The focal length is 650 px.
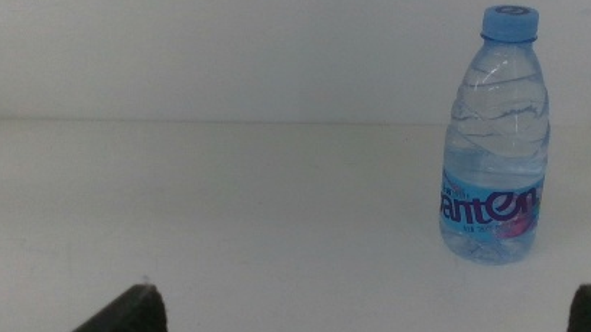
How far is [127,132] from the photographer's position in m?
0.648

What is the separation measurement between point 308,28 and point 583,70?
0.260 metres

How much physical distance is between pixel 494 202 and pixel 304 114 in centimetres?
28.3

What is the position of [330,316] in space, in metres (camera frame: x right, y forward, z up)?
(0.021, 0.404, -0.093)

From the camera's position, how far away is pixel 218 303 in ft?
1.367

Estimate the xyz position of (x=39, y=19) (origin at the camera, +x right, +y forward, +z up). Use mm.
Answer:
(-241, 635, 139)

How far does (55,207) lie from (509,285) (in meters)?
0.345

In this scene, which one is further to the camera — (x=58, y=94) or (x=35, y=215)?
(x=58, y=94)

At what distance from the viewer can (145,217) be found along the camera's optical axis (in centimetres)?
50.7

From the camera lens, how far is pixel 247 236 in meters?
0.482

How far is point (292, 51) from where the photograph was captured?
2.043 feet

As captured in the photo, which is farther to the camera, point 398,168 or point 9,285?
point 398,168

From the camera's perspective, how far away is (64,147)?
61.8 centimetres

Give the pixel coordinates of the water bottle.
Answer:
[494, 139]

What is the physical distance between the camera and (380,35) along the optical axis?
60.5cm

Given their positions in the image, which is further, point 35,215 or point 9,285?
point 35,215

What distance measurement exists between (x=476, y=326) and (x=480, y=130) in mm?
120

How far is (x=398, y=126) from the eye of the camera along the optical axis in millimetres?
647
